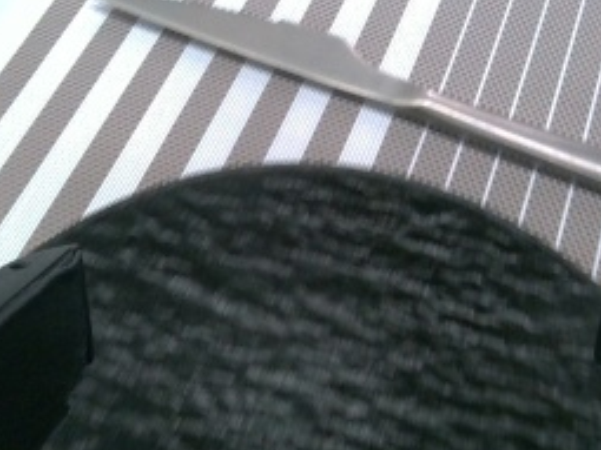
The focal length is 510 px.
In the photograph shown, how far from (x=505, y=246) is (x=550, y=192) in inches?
1.72

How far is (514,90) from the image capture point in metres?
0.181

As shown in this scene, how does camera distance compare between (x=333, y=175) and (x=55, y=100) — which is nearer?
(x=333, y=175)

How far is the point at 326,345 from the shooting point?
0.136 metres

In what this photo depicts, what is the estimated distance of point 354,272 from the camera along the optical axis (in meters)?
0.140

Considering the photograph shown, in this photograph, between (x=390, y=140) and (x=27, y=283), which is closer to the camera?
(x=27, y=283)

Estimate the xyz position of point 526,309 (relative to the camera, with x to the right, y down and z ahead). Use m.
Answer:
(0.059, 0.022, 0.134)

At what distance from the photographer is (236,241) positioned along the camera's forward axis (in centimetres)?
14.1

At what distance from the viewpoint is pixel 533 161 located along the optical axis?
0.561 ft

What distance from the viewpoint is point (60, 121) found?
0.174 meters

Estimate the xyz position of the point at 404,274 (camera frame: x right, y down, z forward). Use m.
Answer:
(0.028, 0.013, 0.140)

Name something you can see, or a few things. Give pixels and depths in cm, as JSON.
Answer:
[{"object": "plate", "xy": [324, 338], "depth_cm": 13.6}]

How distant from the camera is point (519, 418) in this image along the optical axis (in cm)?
12.8

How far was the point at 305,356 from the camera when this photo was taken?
0.135 m

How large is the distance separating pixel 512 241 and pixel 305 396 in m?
0.068

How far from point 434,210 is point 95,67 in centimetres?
12.9

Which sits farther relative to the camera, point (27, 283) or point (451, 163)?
point (451, 163)
